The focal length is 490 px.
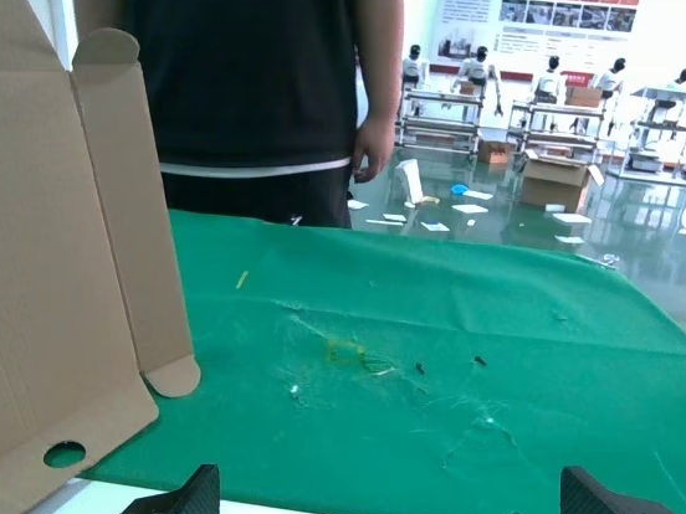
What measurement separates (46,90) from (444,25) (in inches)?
230.96

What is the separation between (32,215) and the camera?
305 millimetres

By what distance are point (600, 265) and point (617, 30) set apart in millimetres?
6018

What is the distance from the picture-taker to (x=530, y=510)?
0.994ft

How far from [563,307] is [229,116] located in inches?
23.06

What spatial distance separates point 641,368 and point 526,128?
5.354 m

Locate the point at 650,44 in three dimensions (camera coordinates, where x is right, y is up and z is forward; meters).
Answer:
(3.497, 2.425, 5.497)

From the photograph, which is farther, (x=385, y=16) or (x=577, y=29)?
(x=577, y=29)

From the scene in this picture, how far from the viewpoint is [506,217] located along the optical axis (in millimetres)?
3627

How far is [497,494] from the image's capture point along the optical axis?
314mm

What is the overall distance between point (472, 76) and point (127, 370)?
5.577 meters

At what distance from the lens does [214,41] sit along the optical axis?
76.7 cm

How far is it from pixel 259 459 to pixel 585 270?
58.6 cm

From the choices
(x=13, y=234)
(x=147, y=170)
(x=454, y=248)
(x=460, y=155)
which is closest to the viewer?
(x=13, y=234)

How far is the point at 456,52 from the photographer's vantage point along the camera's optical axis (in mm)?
5526

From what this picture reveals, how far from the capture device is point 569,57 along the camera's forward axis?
18.177ft

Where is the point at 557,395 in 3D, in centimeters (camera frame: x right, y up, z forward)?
(19.3, -12.5, 43.0)

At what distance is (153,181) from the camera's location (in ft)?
1.227

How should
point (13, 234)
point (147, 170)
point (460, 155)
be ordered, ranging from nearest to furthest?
point (13, 234) < point (147, 170) < point (460, 155)

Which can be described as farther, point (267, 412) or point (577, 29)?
point (577, 29)

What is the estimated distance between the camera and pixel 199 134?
2.705 ft

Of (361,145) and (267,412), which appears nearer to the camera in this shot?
(267,412)

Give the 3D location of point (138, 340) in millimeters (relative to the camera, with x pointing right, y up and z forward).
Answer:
(-165, -68, 392)
